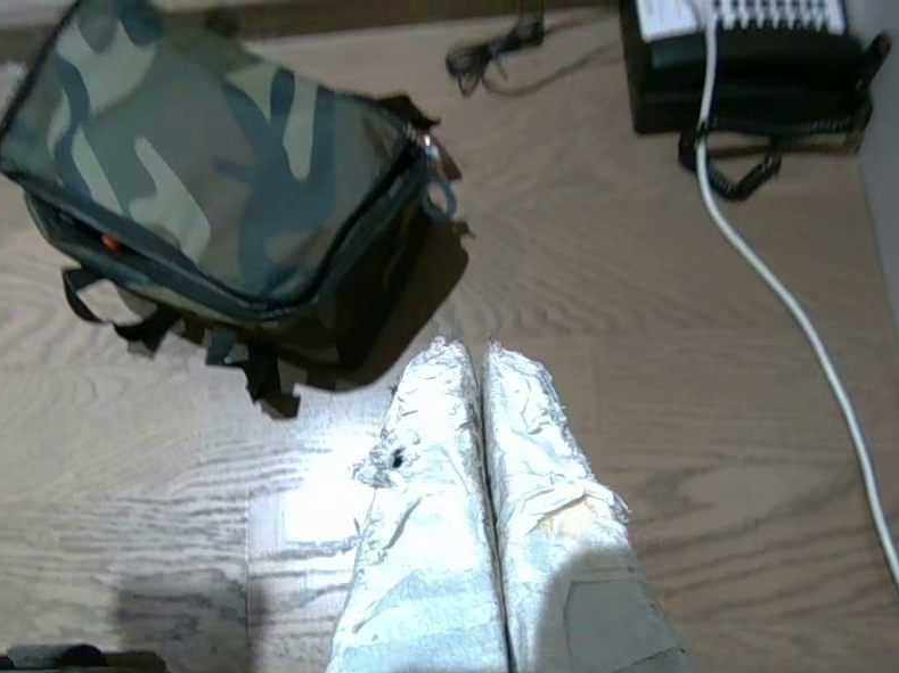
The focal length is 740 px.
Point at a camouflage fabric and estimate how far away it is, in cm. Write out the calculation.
Pixel: (163, 129)
Edges: (148, 256), (243, 48)
Span in pixels = √((243 - 148)² + (256 - 48)²) = 229 px
True span ≈ 18.2 cm
Distance from the camera = focal length × true span / span in pixels = 740 × 18.2 / 229 = 58.8 cm
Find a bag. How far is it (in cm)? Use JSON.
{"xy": [223, 180], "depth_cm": 56.7}
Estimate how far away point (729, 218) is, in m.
0.710
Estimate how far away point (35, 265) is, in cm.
75.8
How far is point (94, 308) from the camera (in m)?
0.738
